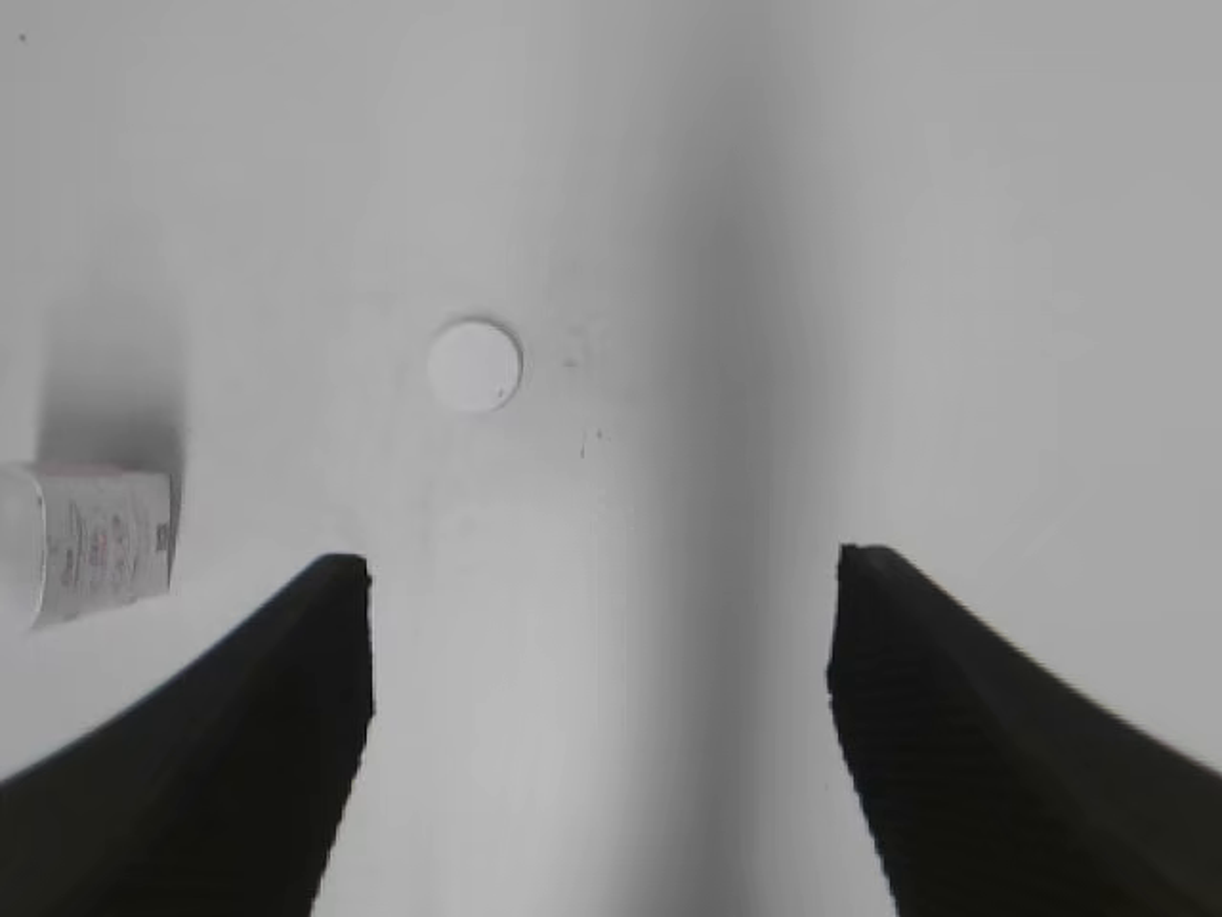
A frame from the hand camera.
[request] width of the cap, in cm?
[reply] Approximately 4.1 centimeters
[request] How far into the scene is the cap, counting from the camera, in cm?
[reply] Approximately 38.9 centimeters
